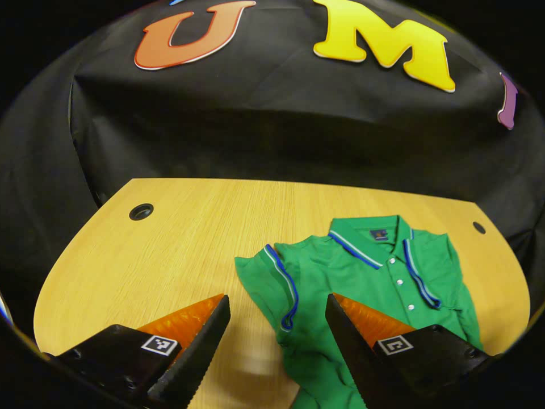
Query: How far is pixel <236, 334> from where the picture was taken in millimetres? Digits only.
Result: 136
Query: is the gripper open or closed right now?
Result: Open
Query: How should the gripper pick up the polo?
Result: Pinch a fold of the fabric firmly and lift slowly so it doesn't slip or snag.
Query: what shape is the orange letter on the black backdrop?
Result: A U shape
